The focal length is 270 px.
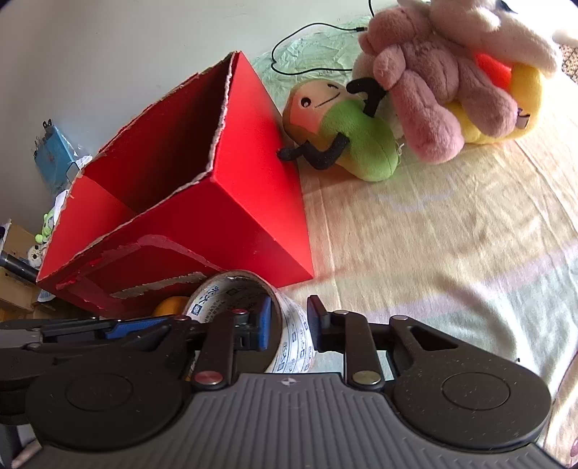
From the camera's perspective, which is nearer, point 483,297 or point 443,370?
point 443,370

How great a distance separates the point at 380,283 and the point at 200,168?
0.272m

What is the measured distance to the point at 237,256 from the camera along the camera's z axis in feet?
0.566

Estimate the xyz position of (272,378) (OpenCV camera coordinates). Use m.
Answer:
(-0.004, 0.034, 0.056)

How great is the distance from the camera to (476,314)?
0.469 ft

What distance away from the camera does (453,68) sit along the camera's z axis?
0.482 feet

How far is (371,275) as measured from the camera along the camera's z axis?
192mm

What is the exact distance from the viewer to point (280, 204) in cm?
19.0

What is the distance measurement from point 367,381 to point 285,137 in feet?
0.819

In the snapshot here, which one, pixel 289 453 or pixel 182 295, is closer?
pixel 289 453

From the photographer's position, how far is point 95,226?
0.315 meters

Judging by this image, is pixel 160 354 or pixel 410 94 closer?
pixel 160 354

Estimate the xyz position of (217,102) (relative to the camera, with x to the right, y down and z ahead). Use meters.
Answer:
(-0.080, -0.144, 0.264)

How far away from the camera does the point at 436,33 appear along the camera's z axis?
0.154 metres

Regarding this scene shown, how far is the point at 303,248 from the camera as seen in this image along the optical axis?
0.693 ft

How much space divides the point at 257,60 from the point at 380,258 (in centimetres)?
55.7

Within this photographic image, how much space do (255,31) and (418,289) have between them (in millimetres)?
631

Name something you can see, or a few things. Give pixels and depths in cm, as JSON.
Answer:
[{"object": "box", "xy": [202, 202], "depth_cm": 12.8}]
